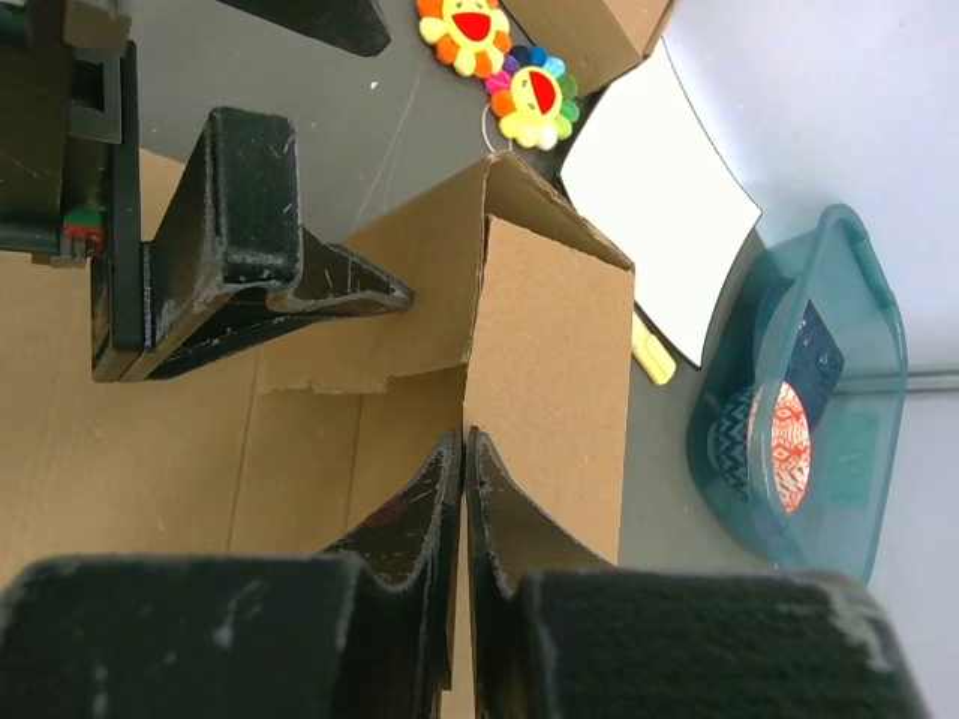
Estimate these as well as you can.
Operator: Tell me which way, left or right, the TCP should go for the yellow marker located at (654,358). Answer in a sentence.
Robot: To reach the yellow marker located at (654,358), the hand has to go right.
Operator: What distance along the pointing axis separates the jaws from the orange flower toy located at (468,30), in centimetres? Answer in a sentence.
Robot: The orange flower toy located at (468,30) lies ahead of the gripper tips, along the gripper axis, by 31.9 centimetres.
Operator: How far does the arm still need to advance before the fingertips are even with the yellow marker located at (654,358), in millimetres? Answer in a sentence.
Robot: In the gripper's forward direction, the gap from the tips to the yellow marker located at (654,358) measures 227 millimetres.
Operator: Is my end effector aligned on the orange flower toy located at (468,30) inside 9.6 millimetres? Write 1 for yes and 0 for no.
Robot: 0
